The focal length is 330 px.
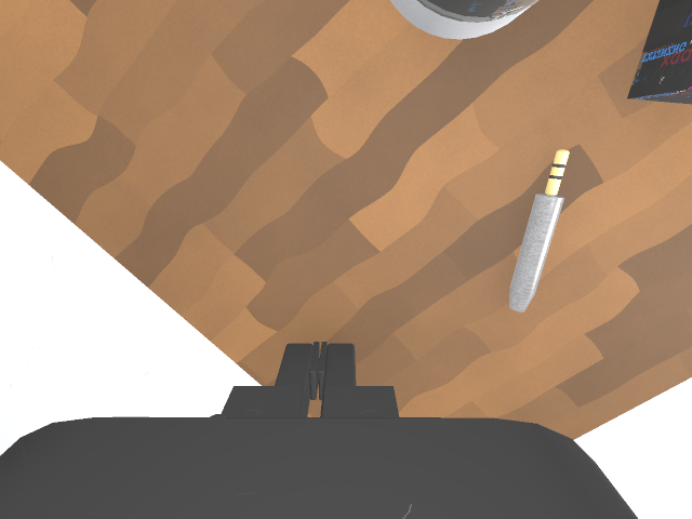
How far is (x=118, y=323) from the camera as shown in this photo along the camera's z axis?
133 millimetres

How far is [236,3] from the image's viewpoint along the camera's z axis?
9.6 centimetres

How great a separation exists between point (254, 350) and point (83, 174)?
87 mm

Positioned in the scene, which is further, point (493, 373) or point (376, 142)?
point (493, 373)

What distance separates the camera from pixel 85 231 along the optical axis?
120 millimetres

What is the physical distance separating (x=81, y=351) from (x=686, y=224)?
232 millimetres

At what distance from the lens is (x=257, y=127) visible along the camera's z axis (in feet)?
0.350

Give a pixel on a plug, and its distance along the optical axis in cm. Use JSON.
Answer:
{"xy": [537, 237], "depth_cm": 10.8}

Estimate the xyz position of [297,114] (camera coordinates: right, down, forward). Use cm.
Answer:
(-1.5, -4.6, 10.5)

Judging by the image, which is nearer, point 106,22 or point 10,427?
point 106,22

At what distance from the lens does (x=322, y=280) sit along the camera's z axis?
0.124 m

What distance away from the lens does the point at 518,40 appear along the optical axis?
9.7 centimetres

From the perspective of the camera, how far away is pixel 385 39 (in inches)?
3.85

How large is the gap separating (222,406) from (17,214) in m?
0.106

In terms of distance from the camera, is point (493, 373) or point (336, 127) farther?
point (493, 373)

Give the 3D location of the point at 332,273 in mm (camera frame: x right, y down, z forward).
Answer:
(-5, 5, 123)

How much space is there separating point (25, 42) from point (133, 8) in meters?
0.036

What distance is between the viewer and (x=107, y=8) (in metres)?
0.097
